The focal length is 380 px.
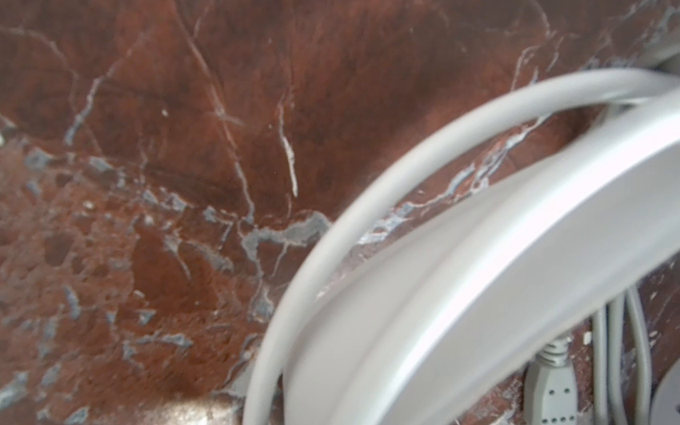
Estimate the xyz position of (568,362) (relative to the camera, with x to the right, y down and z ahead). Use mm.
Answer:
(80, 51, 146)

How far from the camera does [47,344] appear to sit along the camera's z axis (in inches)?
3.09

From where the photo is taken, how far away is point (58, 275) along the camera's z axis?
7.7 centimetres

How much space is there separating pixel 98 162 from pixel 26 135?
0.046 feet

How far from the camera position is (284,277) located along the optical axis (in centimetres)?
9.9

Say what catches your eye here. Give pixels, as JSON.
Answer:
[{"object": "white headband", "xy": [512, 267]}, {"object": "cable splitter", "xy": [552, 393]}]

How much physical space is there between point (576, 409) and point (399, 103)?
12.8 cm

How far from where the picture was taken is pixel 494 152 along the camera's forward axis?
116 millimetres

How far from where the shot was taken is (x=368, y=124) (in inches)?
3.92

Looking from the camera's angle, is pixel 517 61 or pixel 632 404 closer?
pixel 517 61

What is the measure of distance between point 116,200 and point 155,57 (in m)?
0.030

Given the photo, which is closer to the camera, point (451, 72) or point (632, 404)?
point (451, 72)

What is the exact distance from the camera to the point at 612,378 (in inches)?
6.10

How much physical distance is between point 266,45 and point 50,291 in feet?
0.232

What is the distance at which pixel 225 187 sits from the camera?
8.8 centimetres

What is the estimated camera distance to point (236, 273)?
0.306 ft

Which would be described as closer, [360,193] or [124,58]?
[124,58]

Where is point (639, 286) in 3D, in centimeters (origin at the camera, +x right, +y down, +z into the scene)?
(10.5, 2.6, 15.2)
